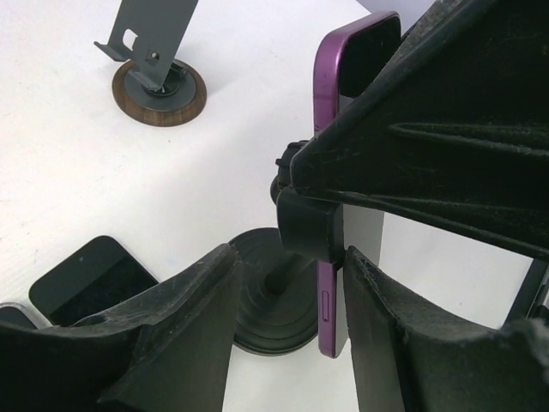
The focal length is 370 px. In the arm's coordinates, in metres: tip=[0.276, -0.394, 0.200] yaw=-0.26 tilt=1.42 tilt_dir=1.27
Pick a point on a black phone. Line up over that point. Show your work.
Black phone: at (100, 276)
Spot straight below the gripper: (290, 251)
Error right in the image ≈ -0.107 m
Error up in the image ≈ 0.038 m (measured parallel to the ground, though from here the point appears below the landing spot)
Image right, in the arm's axes = (cos(yaw), sin(yaw)) = (cos(-0.26), sin(-0.26)) = (0.966, -0.257)
Image up, in the arm's axes = (-sin(yaw), cos(yaw)) = (0.257, 0.966)
Move = error right × image right + error up × image up = -0.107 × (0.966, -0.257) + 0.038 × (0.257, 0.966) = (-0.094, 0.064) m
New position = tip + move = (0.276, -0.394) + (-0.094, 0.064) = (0.182, -0.330) m
Length of the move = √((-0.094)² + 0.064²) = 0.114 m
Lined up before moving (within 0.02 m)? 0.114 ≥ 0.02, so no
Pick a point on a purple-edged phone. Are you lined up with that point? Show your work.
Purple-edged phone: at (356, 51)
Spot straight below the gripper: (290, 251)
Error right in the image ≈ 0.002 m
Error up in the image ≈ 0.039 m
Image right, in the arm's axes = (cos(yaw), sin(yaw)) = (cos(-0.26), sin(-0.26)) = (0.966, -0.257)
Image up, in the arm's axes = (-sin(yaw), cos(yaw)) = (0.257, 0.966)
Move = error right × image right + error up × image up = 0.002 × (0.966, -0.257) + 0.039 × (0.257, 0.966) = (0.012, 0.037) m
New position = tip + move = (0.276, -0.394) + (0.012, 0.037) = (0.288, -0.357) m
Length of the move = √(0.012² + 0.037²) = 0.039 m
Lined up (within 0.02 m)? 0.039 ≥ 0.02, so no
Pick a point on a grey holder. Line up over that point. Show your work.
Grey holder: at (156, 19)
Spot straight below the gripper: (290, 251)
Error right in the image ≈ -0.102 m
Error up in the image ≈ 0.235 m
Image right, in the arm's axes = (cos(yaw), sin(yaw)) = (cos(-0.26), sin(-0.26)) = (0.966, -0.257)
Image up, in the arm's axes = (-sin(yaw), cos(yaw)) = (0.257, 0.966)
Move = error right × image right + error up × image up = -0.102 × (0.966, -0.257) + 0.235 × (0.257, 0.966) = (-0.038, 0.253) m
New position = tip + move = (0.276, -0.394) + (-0.038, 0.253) = (0.238, -0.141) m
Length of the move = √((-0.038)² + 0.253²) = 0.256 m
Lined up before moving (within 0.02 m)? 0.256 ≥ 0.02, so no
